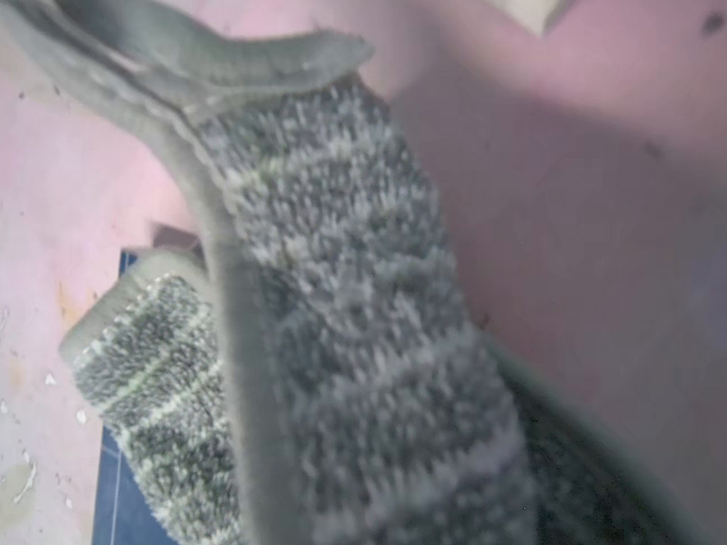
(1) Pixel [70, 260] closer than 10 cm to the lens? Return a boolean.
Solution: false
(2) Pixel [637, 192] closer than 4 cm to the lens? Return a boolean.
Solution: false
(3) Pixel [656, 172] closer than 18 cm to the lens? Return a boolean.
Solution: true
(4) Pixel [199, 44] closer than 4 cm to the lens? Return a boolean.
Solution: false
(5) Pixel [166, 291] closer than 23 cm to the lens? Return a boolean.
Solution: true
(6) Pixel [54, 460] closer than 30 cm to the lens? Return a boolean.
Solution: true
